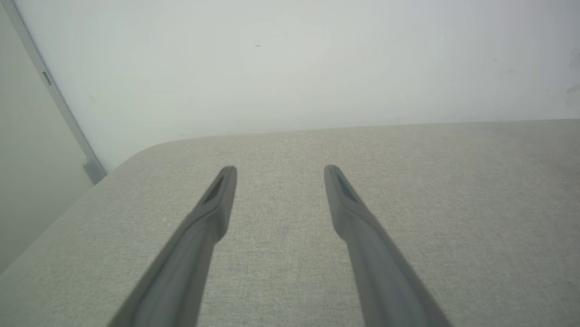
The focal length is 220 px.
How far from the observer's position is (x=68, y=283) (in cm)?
21.4

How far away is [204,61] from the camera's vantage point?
1.893 feet

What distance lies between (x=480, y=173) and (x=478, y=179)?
1.7 cm

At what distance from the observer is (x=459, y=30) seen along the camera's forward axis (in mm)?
506

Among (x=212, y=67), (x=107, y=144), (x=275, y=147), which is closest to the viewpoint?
(x=275, y=147)

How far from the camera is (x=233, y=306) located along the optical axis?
18.3cm

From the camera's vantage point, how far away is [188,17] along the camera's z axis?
20.74 inches

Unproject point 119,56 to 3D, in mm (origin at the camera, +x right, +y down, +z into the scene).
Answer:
(-458, -268, 580)

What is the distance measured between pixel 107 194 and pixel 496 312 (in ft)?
1.629

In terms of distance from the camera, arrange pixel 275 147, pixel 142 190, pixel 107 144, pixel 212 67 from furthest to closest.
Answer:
pixel 107 144 → pixel 212 67 → pixel 275 147 → pixel 142 190

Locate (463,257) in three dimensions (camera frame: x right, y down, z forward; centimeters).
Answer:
(16.2, 9.4, 19.9)

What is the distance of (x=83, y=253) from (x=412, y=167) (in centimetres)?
43.2

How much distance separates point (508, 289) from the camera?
0.174m

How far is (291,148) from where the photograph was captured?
1.320ft

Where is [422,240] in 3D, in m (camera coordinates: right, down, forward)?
(0.133, 0.084, 0.218)

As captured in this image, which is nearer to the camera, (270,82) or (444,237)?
(444,237)

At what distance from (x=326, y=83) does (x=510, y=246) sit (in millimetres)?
491

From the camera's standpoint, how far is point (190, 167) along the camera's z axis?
375mm

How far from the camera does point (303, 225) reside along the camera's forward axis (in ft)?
0.806

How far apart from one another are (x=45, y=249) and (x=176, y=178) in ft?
0.588

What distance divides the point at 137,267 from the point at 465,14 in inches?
30.05

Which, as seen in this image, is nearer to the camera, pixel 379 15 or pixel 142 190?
pixel 142 190

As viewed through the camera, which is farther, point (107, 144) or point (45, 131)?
point (107, 144)
